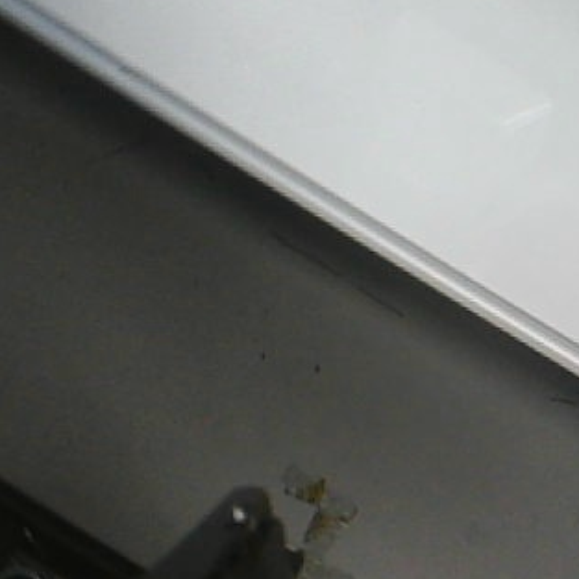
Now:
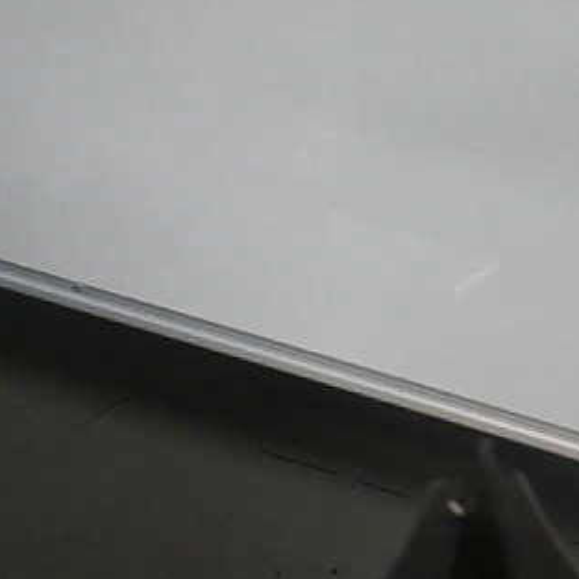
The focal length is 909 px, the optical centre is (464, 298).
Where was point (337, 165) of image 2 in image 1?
[430, 19]
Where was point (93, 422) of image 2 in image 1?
[106, 162]
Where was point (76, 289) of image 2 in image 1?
[117, 71]
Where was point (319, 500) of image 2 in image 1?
[316, 296]
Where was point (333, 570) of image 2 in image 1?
[316, 366]
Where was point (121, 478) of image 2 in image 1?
[125, 225]
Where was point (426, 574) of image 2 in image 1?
on the gripper
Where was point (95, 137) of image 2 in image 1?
out of view
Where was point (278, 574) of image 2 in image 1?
[262, 357]
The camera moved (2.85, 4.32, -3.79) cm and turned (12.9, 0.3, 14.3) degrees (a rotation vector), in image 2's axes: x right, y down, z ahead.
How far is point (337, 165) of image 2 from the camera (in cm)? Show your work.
Match in image 1: (430, 19)
Lens distortion: small
Without the rotation = (430, 19) rotated by (-12.9, -0.3, -14.3) degrees = (386, 246)
Parallax in y = 246 - 165 = 81 px
Pixels from centre = 246 - 298 = -52 px
Depth = (focal length * move down - pixels from centre * move ahead) / parallax = (909 * 4.32 - (-52) * (-3.79)) / 81 = (3926.88 - 197.08) / 81 = 3729.8 / 81 = 46.0 cm
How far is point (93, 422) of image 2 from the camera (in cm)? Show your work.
Match in image 1: (106, 162)
Lens distortion: small
Without the rotation = (106, 162) rotated by (-12.9, -0.3, -14.3) degrees = (102, 459)
Parallax in y = 459 - 422 = 37 px
Pixels from centre = 459 - 298 = 161 px
Depth = (focal length * move down - pixels from centre * move ahead) / parallax = (909 * 4.32 - 161 * (-3.79)) / 37 = (3926.88 - (-610.19)) / 37 = 4537.07 / 37 = 122.6 cm
